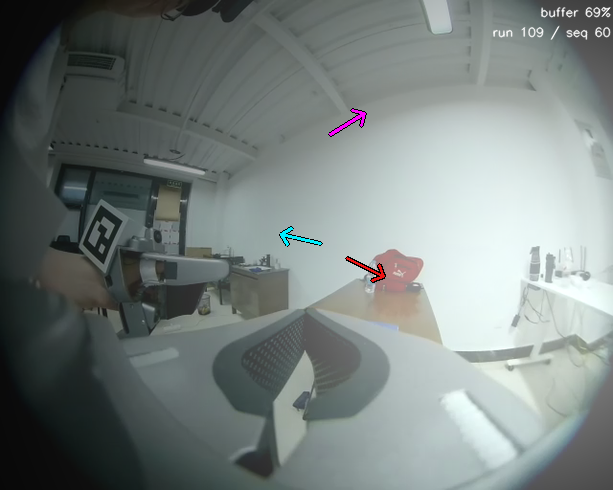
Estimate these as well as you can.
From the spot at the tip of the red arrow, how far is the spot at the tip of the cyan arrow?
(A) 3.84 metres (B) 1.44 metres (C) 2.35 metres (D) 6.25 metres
B
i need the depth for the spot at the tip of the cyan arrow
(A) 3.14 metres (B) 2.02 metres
B
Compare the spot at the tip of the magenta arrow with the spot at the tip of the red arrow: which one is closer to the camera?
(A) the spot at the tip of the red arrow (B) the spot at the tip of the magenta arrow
A
